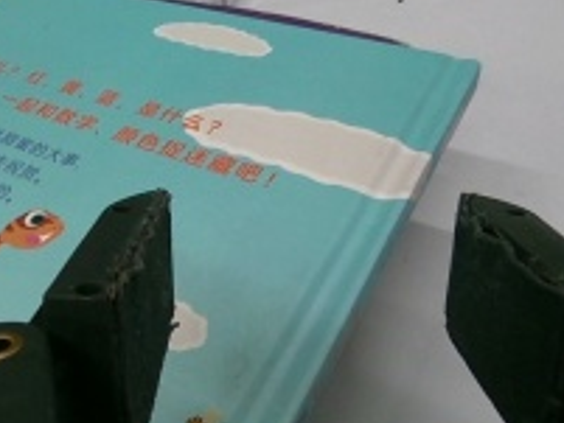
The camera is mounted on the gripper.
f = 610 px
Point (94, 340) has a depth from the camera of 7.5 centimetres.
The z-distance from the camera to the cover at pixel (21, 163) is 19.2 centimetres.
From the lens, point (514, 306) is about 8.0 centimetres away.
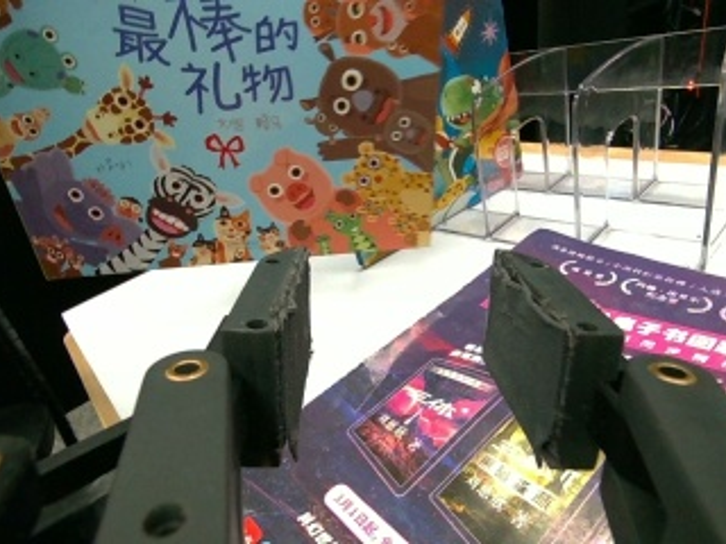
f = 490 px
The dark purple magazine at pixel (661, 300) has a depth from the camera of 23.4 centimetres.
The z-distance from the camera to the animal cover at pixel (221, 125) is 31.2 centimetres.
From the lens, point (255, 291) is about 8.7 centimetres away.
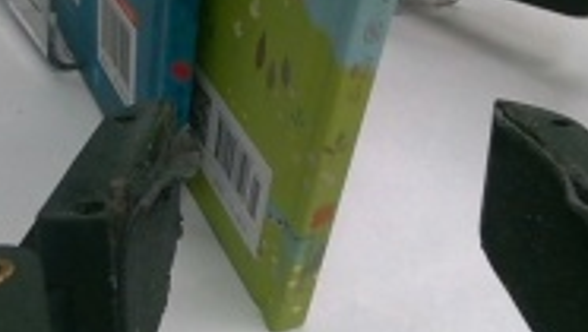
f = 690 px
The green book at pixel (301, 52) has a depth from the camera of 13.8 centimetres.
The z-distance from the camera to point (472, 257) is 22.4 centimetres.
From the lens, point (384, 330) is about 19.2 centimetres away.
